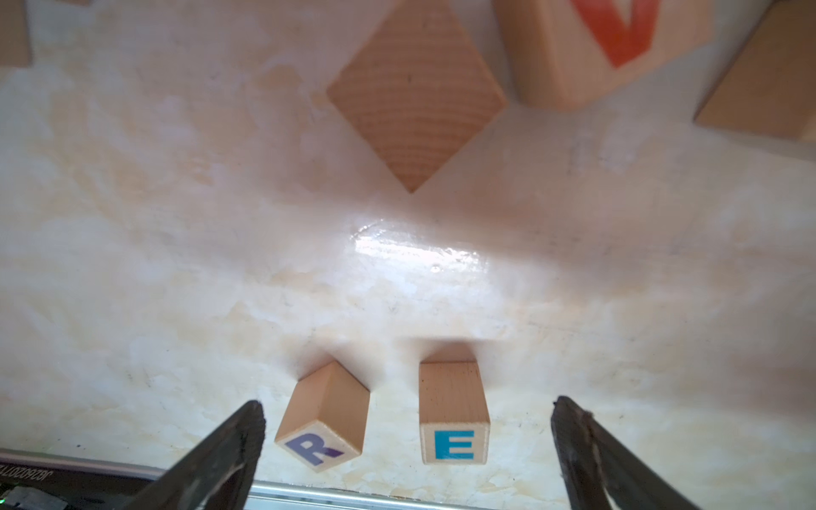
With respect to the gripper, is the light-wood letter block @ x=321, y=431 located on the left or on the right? left
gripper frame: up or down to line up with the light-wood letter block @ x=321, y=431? down
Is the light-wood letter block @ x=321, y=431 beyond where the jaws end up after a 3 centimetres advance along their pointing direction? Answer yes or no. no
